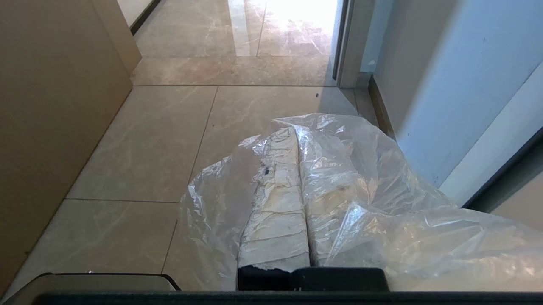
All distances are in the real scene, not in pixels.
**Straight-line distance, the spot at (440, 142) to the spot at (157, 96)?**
roughly 110.7 centimeters

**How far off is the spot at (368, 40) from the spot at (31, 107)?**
roughly 114.5 centimeters

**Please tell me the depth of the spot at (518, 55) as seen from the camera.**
roughly 45.1 centimeters

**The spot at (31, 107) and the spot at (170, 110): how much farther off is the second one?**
roughly 38.7 centimeters

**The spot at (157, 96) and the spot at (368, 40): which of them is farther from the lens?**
the spot at (157, 96)

